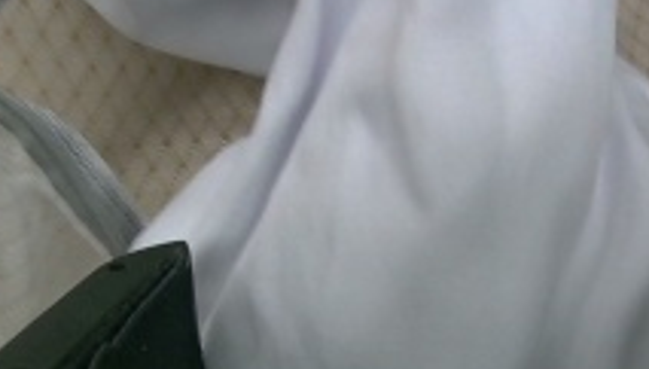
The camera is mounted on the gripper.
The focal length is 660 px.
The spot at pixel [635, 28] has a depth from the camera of 18.8 cm.
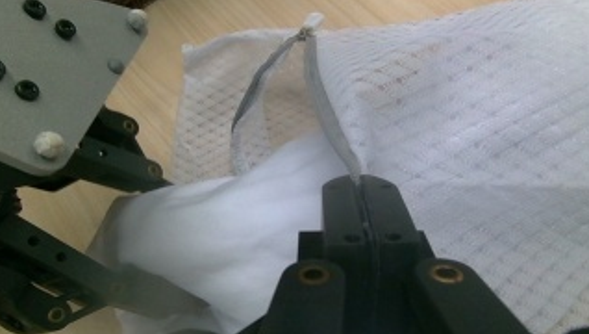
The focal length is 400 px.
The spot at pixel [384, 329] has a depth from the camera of 7.7 cm.
